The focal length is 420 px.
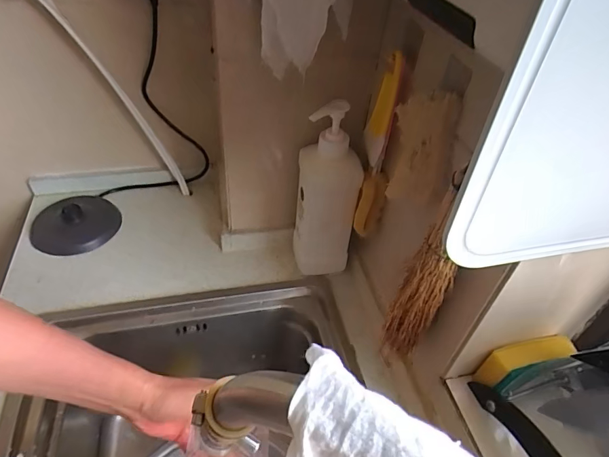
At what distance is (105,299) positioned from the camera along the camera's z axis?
2.024ft

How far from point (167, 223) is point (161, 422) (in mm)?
398

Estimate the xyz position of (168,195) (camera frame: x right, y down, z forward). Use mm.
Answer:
(-258, -62, 788)

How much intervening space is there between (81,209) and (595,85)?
71.3cm

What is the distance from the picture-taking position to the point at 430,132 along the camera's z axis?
1.383 ft

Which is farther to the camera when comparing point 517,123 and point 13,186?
point 13,186

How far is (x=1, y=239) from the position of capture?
773 millimetres

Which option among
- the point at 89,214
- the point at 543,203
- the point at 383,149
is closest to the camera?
the point at 543,203

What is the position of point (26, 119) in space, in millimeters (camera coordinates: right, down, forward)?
(-463, -181, 693)

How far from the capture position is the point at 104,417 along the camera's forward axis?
657 mm

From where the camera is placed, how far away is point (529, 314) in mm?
427

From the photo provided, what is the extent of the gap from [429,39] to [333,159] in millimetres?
185

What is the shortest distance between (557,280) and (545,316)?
0.060 metres

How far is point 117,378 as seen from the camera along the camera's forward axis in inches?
15.44

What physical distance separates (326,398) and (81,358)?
1.051 ft

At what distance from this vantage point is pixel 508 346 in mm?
446

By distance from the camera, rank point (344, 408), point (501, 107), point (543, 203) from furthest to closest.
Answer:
point (543, 203) → point (501, 107) → point (344, 408)

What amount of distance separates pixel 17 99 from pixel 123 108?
0.168 meters

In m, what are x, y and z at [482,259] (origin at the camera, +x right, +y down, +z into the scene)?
(0.133, 0.023, 0.309)

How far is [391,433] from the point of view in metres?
0.138

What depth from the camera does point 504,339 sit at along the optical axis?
1.456 feet

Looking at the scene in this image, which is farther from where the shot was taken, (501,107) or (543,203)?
(543,203)

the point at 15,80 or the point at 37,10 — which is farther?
the point at 15,80
